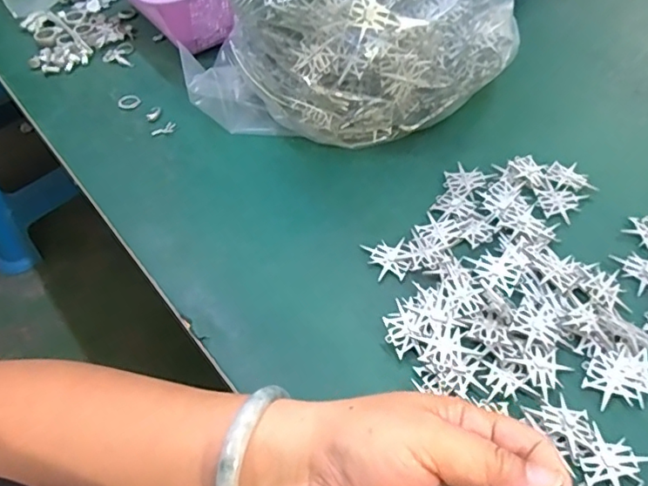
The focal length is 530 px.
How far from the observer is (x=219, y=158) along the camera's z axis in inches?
18.30

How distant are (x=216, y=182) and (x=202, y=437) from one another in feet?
0.81

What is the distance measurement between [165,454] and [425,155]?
317mm

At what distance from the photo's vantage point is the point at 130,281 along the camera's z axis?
120.2cm

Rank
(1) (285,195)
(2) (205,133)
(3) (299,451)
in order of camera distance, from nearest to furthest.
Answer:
(3) (299,451)
(1) (285,195)
(2) (205,133)

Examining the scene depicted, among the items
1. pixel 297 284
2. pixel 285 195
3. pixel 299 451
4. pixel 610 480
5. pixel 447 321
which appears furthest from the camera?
pixel 285 195

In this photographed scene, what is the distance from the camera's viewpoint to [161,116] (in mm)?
499

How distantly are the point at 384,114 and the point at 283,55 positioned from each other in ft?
0.32

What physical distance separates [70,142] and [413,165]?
0.31 meters

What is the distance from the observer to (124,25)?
1.962 ft

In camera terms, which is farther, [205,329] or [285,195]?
[285,195]

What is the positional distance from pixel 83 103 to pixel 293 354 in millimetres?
350

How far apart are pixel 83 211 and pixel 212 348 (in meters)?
0.99

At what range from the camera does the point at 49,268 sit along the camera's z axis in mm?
1222

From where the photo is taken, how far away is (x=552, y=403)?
318mm

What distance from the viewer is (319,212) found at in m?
0.42

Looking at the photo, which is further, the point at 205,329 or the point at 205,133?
the point at 205,133

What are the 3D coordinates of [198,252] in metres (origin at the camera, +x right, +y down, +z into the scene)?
(-0.096, 0.007, 0.403)

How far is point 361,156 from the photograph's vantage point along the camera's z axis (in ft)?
1.53

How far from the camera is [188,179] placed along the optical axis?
45.2 cm

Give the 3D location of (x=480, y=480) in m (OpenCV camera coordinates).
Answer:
(0.061, 0.092, 0.210)

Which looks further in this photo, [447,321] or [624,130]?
[624,130]

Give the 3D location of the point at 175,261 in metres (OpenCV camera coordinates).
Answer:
(-0.112, 0.014, 0.399)
